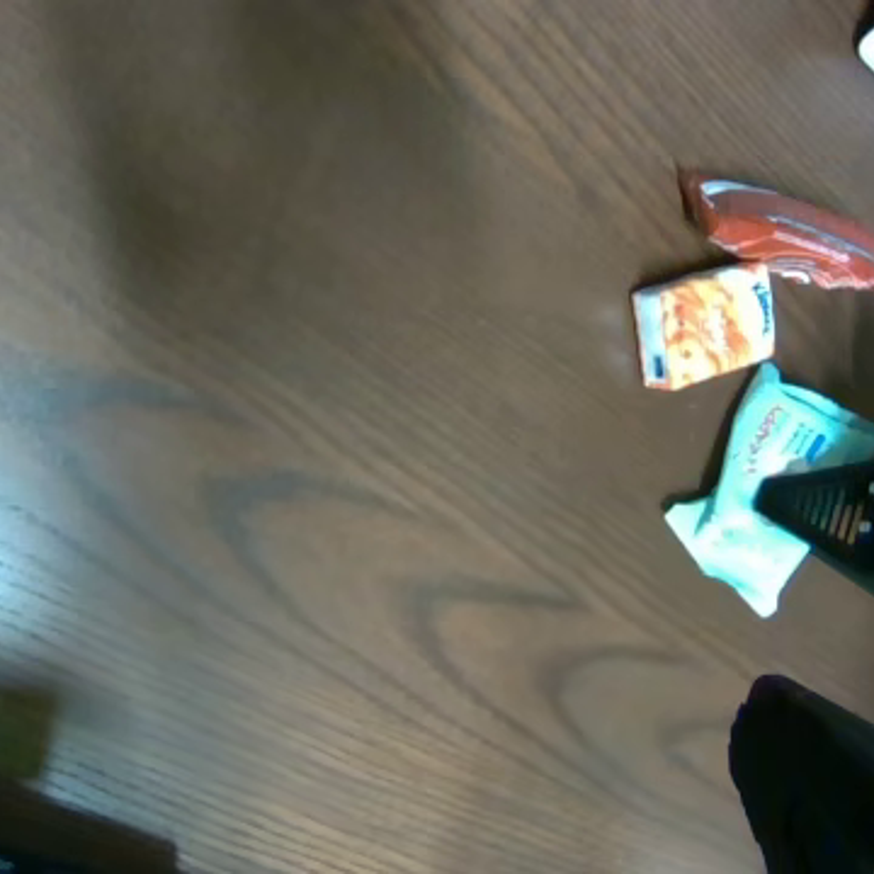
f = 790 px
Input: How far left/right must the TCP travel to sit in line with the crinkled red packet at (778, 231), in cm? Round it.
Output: right by 23 cm
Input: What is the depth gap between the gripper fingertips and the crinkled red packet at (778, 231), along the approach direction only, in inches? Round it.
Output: 14 in
